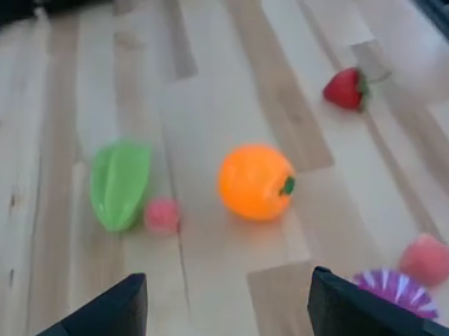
Find the true width of the red toy strawberry near x=344, y=92. Approx. 3.3 cm
For this image, determine the depth of the red toy strawberry near x=344, y=92. Approx. 32.3 cm
